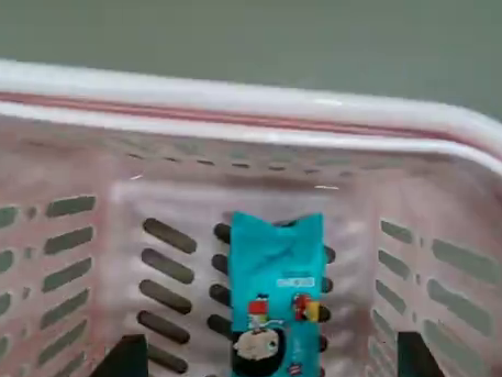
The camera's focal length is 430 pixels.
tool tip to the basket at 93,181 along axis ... 6.8 cm
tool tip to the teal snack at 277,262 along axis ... 6.8 cm
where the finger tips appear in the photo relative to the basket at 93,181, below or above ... below
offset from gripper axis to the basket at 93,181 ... left by 9.8 cm, up by 4.9 cm
